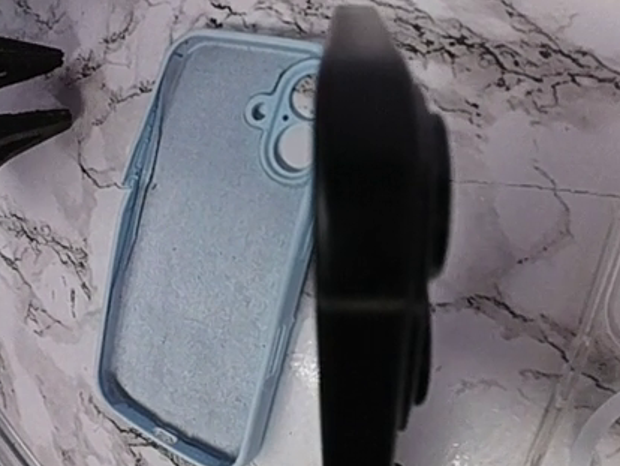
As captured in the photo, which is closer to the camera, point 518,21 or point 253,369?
point 518,21

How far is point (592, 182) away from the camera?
13.2cm

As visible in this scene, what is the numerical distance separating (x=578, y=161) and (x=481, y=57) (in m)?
0.043

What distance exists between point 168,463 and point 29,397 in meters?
0.095

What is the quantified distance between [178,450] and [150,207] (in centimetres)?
9.3

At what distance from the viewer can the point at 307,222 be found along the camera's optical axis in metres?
0.167

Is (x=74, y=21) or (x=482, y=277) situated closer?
(x=482, y=277)

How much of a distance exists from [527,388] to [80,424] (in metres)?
0.193

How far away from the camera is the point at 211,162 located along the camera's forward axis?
0.183 metres

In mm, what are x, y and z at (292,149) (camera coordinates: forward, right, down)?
(170, -6, -28)

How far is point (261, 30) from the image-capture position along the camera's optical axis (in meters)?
0.175

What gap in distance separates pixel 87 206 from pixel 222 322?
0.083 meters

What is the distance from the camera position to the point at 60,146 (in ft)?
0.716

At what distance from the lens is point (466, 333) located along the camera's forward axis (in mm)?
147

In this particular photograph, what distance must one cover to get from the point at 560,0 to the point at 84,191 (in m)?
0.197

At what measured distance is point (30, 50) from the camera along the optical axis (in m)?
0.193

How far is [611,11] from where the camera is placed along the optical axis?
0.127 m

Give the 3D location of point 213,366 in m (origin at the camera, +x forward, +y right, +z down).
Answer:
(0.183, -0.036, 0.048)

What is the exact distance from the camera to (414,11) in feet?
0.501

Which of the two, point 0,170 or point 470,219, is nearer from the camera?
point 470,219

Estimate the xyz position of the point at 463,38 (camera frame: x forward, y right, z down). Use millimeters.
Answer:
(146, 47, -60)

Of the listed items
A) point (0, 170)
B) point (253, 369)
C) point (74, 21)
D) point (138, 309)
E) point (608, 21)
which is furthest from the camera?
point (0, 170)

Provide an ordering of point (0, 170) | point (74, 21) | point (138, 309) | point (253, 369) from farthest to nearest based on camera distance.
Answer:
point (0, 170) → point (74, 21) → point (138, 309) → point (253, 369)
